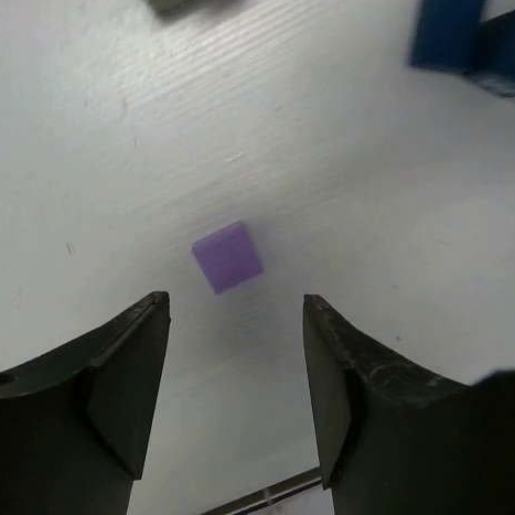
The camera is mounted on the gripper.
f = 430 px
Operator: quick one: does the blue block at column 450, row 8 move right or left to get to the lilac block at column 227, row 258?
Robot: Left
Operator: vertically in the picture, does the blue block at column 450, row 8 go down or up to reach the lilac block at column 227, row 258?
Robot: Down
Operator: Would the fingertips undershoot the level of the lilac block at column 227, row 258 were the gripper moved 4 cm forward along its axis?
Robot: Yes
